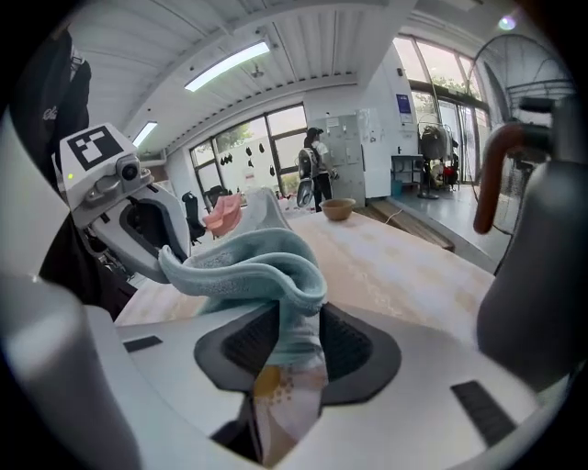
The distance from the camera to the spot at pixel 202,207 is 12.6 feet.
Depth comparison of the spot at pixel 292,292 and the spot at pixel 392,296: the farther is the spot at pixel 392,296.
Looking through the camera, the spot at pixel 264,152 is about 10.4 feet away.
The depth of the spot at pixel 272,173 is 11.0 feet.
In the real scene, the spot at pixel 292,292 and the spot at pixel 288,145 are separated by 12.0 feet, point to point.
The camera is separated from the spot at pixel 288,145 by 9.9 feet.
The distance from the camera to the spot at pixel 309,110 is 8.0 feet.
